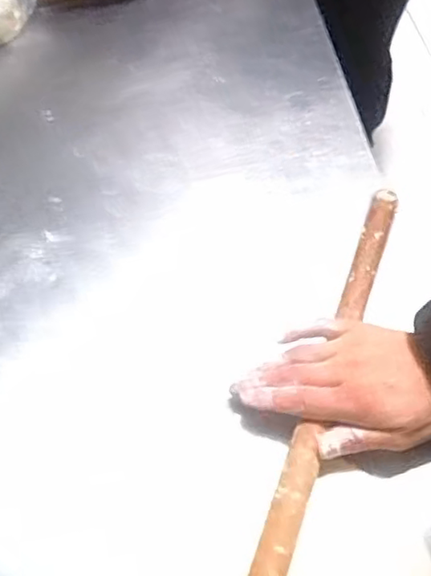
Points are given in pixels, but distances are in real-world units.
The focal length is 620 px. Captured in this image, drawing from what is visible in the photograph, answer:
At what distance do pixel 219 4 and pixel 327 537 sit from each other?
67.9 centimetres

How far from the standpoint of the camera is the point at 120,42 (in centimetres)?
78.6

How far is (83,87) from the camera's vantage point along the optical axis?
73.9 centimetres

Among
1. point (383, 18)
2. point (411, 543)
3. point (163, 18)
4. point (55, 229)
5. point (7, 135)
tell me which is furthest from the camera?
point (383, 18)

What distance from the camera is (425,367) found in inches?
18.32

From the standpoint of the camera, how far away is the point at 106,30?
0.81 meters

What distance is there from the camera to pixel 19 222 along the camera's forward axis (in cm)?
63.7

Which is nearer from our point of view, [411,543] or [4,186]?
[411,543]

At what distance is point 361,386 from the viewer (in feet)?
1.55

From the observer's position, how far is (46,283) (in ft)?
1.97

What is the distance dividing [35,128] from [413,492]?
539mm

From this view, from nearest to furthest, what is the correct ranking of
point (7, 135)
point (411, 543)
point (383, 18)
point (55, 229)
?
point (411, 543) → point (55, 229) → point (7, 135) → point (383, 18)

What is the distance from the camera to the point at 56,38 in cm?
80.8

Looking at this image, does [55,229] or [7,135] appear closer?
[55,229]

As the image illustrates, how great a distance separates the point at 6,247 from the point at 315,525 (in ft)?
1.26

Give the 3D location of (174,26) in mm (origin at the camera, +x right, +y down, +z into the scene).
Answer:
(-55, -349, 807)

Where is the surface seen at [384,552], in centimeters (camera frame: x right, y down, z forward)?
(12.0, 18.7, 46.5)

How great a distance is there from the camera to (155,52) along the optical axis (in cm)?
77.2

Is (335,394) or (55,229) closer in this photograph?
(335,394)

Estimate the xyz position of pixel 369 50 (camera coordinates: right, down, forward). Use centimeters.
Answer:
(32.2, -49.8, 128.0)

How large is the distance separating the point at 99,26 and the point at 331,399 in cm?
59.9

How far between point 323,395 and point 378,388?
1.60 inches

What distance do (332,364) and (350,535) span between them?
0.400 ft
